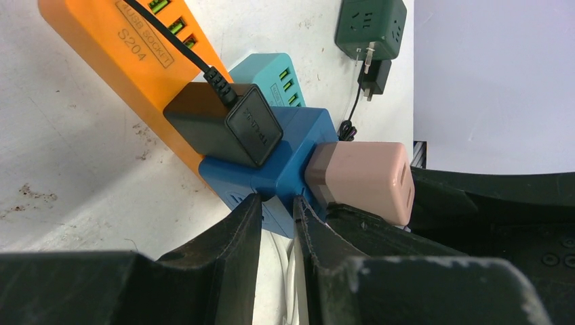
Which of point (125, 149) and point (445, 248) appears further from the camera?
point (125, 149)

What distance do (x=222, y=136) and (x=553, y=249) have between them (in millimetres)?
168

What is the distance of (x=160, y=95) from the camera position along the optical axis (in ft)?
0.479

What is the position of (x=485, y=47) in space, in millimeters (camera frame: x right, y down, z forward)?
(373, -223, 543)

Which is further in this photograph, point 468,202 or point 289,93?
point 289,93

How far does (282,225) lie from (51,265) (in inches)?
5.05

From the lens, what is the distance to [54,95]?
5.40 inches

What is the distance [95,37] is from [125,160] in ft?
0.231

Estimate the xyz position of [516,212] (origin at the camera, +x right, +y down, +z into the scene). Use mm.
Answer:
(119, 24, 150)

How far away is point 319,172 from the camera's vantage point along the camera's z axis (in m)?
0.139

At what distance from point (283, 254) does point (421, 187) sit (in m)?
0.191

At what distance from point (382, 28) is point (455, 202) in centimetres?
20.7

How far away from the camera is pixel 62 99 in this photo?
0.140 m

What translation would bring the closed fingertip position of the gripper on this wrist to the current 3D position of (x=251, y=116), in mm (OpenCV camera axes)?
(-10, -39, -19)

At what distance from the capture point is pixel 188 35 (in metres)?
0.153

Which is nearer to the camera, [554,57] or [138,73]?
[138,73]

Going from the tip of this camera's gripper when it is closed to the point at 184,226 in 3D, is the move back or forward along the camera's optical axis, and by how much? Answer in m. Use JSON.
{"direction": "forward", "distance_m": 0.060}

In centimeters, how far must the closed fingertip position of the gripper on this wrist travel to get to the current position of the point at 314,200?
2.0

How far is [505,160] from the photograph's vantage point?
2.090 ft

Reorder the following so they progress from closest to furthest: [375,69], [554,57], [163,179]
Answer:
[163,179] < [375,69] < [554,57]

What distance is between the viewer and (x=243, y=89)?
128 millimetres

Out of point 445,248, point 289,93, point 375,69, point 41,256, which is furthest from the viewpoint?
point 375,69

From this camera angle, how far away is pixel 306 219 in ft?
0.345

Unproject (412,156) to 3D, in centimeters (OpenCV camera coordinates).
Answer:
(28.8, -2.3, 66.6)

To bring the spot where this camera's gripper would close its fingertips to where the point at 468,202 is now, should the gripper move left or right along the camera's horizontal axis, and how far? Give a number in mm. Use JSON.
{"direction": "right", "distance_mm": 103}

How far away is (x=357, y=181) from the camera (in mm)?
129

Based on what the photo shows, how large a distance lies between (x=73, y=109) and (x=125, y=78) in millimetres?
33
